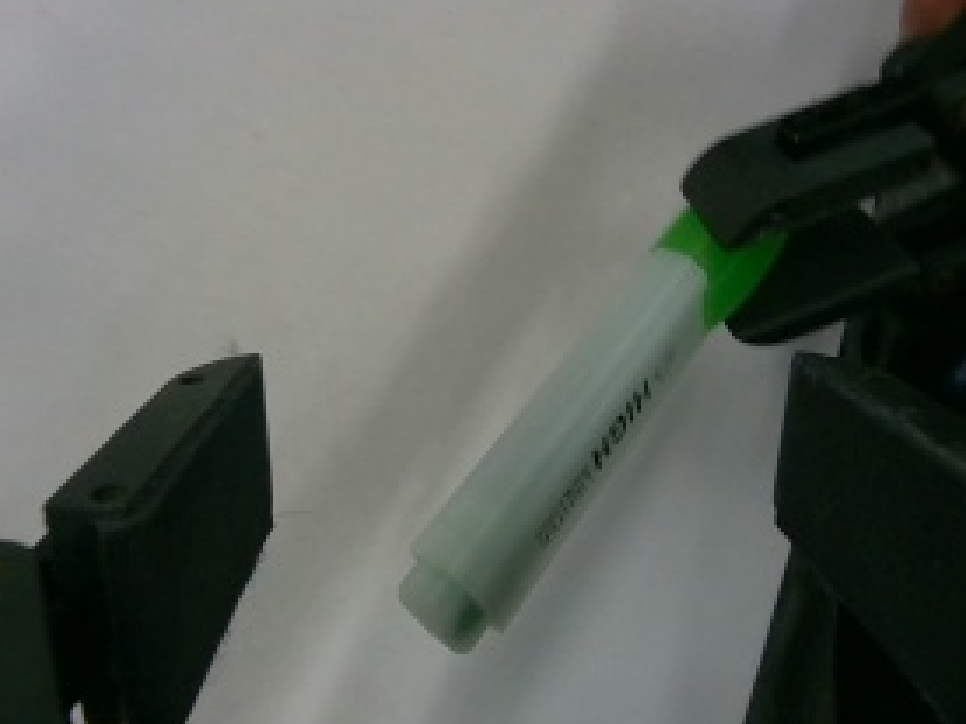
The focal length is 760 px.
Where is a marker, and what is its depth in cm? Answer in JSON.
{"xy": [488, 543], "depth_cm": 12.7}
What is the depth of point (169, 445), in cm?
7.7
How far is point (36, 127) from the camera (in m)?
0.21
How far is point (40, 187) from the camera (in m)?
0.21
